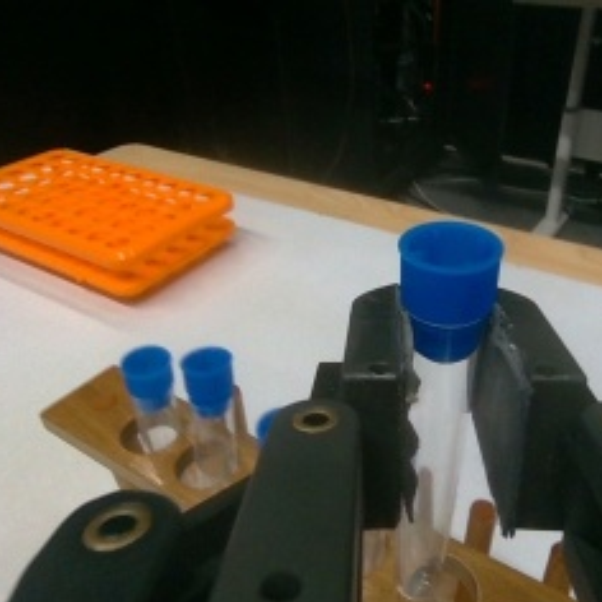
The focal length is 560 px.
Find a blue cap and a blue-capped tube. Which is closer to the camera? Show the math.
Blue cap: at (450, 251), depth ≈ 7.8 cm
Blue-capped tube: at (207, 363), depth ≈ 18.3 cm
Depths: 7.8 < 18.3
Answer: blue cap
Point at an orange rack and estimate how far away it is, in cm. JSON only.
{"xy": [113, 223], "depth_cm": 43.3}
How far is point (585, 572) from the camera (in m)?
0.068
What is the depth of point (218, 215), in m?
0.458
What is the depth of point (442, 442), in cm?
9.0
